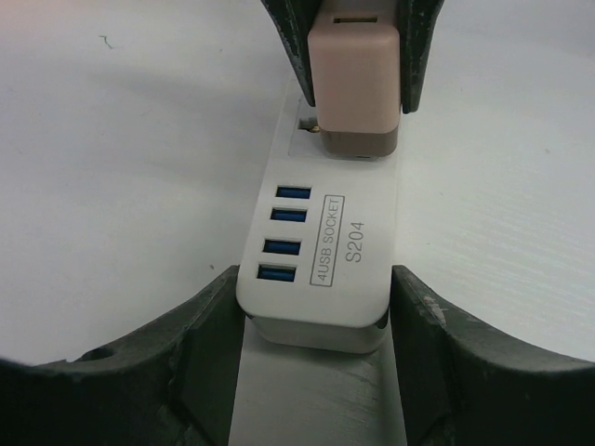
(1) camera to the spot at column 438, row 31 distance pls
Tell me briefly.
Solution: Approximately 23.2 cm.
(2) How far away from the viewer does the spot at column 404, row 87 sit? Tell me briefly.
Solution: Looks like 12.2 cm.
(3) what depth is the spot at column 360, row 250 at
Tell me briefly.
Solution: 12.7 cm or so.
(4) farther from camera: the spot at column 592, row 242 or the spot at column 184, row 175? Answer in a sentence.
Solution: That's the spot at column 184, row 175.
